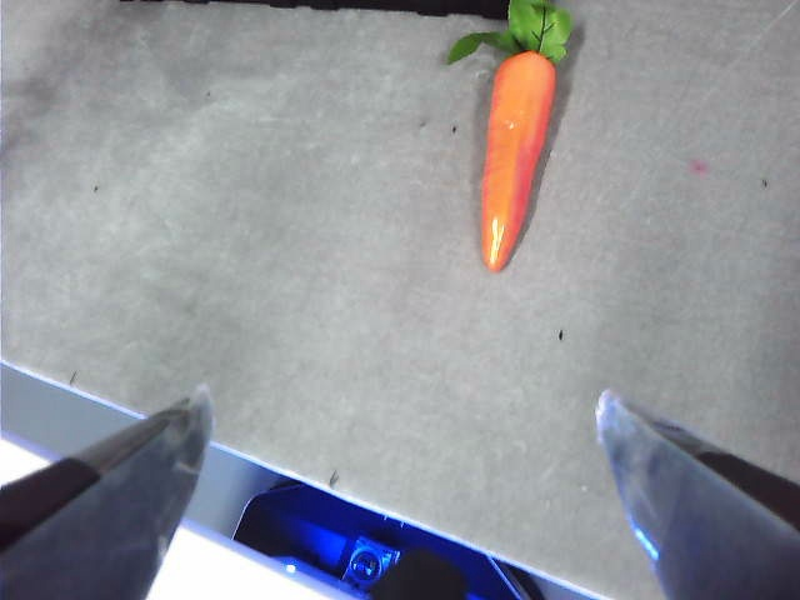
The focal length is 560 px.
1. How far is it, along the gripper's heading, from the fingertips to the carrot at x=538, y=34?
29.1 centimetres
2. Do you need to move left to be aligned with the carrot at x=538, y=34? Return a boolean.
False
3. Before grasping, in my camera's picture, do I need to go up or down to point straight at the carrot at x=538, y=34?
Up
